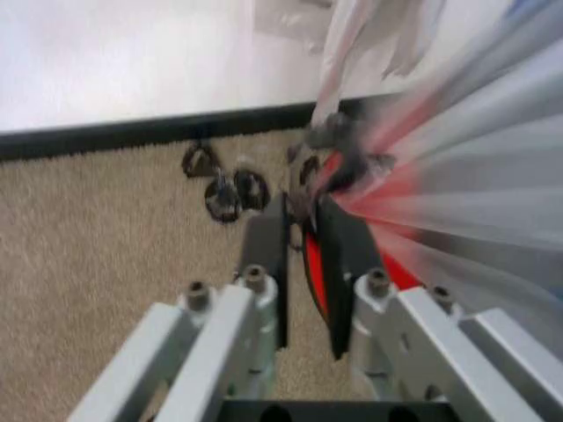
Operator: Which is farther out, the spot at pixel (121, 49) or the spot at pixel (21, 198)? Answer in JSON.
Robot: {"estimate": "spot at pixel (21, 198)"}
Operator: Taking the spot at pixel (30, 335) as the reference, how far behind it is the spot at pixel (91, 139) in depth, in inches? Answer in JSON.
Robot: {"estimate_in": 2.6}
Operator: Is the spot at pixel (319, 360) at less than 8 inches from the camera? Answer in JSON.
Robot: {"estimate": false}
